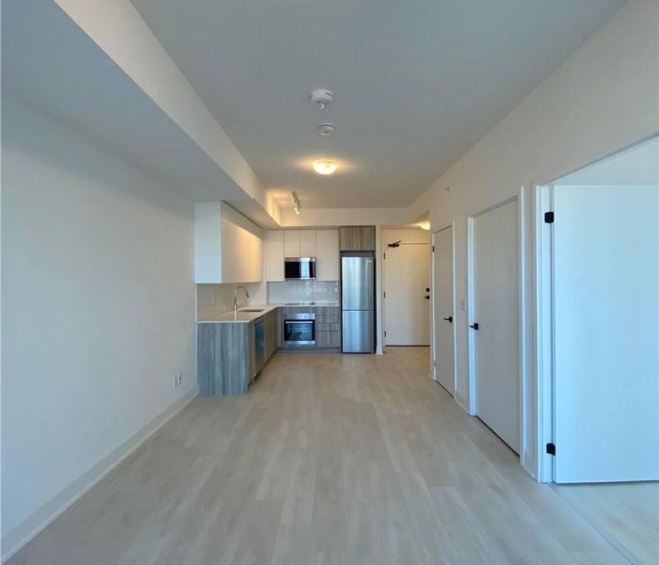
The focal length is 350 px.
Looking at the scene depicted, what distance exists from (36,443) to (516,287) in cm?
316

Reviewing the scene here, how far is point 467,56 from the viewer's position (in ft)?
6.42

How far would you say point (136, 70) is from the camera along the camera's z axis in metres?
1.61

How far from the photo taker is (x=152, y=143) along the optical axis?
2.38 metres

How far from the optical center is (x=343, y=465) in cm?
251

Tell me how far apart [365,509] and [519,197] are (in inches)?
89.6

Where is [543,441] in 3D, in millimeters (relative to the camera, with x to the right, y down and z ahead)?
(1398, 1035, 2271)

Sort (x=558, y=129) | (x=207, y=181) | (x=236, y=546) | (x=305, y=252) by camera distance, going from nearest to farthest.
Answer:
1. (x=236, y=546)
2. (x=558, y=129)
3. (x=207, y=181)
4. (x=305, y=252)

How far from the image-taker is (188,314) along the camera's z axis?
3900 millimetres

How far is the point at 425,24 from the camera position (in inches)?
67.1

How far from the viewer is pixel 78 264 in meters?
2.22

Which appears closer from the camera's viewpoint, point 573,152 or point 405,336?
point 573,152

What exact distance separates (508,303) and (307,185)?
9.56 ft

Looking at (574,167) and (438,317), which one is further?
(438,317)

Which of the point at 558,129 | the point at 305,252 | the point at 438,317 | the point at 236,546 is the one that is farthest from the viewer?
the point at 305,252

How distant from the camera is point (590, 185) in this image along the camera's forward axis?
2.21m

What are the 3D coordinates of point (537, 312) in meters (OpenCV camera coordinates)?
(1.36, 0.19, 2.28)

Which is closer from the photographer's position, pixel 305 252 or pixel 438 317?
pixel 438 317

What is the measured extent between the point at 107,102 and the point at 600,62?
253 cm

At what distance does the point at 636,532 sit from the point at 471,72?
2708 millimetres

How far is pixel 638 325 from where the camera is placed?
2.22 meters

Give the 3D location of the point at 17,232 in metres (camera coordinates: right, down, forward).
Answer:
(-1.61, -0.26, 1.80)

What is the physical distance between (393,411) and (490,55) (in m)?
3.04
